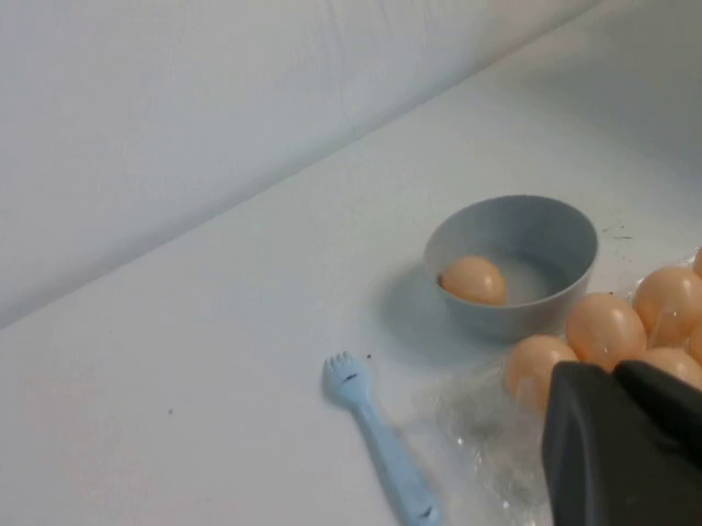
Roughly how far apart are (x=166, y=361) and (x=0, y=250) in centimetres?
20.1

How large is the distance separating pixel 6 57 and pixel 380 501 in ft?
1.470

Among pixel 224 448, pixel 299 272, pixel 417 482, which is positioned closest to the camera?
pixel 417 482

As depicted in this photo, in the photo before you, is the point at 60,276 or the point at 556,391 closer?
the point at 556,391

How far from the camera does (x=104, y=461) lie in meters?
0.499

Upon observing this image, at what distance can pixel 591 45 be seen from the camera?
738 millimetres

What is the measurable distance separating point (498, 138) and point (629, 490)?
0.617m

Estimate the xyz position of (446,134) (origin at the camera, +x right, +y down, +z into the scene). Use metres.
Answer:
(0.098, -0.141, 0.696)

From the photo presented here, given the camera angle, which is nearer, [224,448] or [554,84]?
[224,448]

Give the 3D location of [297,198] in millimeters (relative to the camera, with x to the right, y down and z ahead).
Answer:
(-58, -74, 691)

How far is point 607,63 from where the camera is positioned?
0.700 metres

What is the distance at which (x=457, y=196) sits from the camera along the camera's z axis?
60.7cm

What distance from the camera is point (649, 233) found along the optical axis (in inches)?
19.56

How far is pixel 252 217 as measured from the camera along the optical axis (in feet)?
2.267

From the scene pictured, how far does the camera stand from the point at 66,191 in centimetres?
61.9

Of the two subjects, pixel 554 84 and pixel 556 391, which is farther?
pixel 554 84

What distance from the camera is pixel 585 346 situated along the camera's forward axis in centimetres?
38.4

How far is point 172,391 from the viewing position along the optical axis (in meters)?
0.532

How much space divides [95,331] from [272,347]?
7.73 inches

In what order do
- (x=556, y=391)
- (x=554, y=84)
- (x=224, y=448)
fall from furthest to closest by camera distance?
1. (x=554, y=84)
2. (x=224, y=448)
3. (x=556, y=391)

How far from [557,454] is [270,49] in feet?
1.950

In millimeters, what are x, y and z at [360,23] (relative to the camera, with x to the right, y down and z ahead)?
(7, -248, 675)

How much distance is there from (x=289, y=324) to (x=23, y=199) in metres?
0.272
